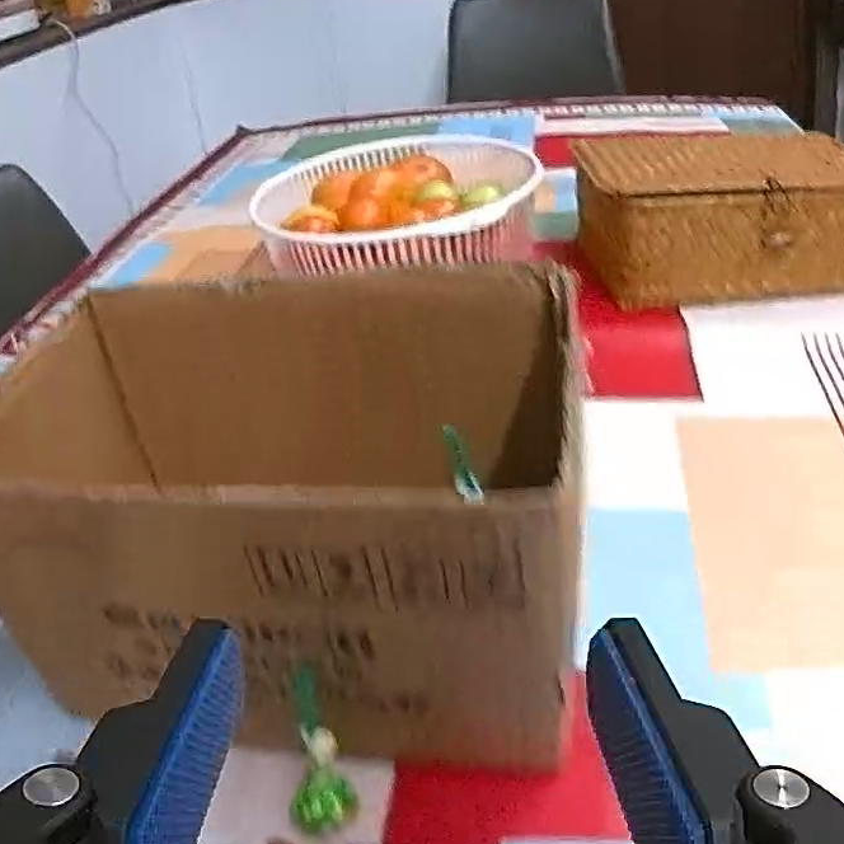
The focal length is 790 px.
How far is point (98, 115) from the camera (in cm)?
157.6
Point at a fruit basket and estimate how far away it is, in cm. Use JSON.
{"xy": [469, 234], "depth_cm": 57.3}
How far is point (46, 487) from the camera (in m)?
0.232
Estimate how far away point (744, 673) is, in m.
0.309
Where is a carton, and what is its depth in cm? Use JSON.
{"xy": [237, 451], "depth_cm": 39.6}
